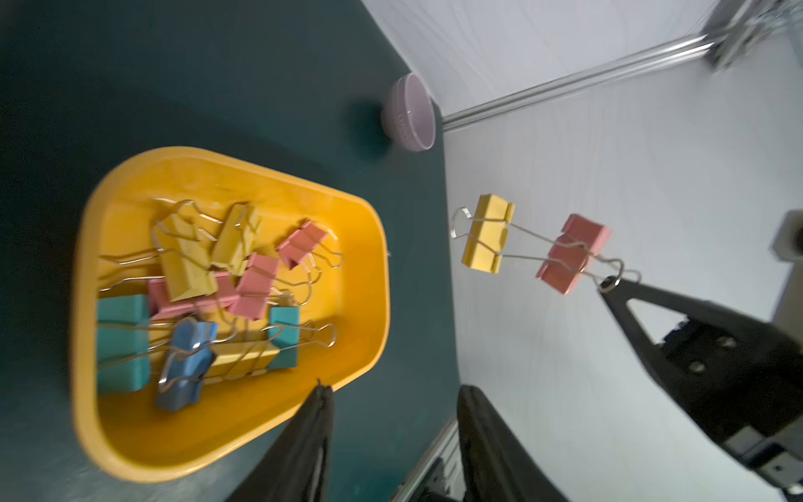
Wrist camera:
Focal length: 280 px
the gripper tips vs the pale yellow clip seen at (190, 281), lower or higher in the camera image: lower
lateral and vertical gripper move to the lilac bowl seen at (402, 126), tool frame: right by 0.9 centimetres, then up by 4.2 centimetres
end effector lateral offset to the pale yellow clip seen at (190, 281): left by 13.1 centimetres
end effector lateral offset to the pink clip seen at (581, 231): right by 12.6 centimetres
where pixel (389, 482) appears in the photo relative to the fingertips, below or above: below
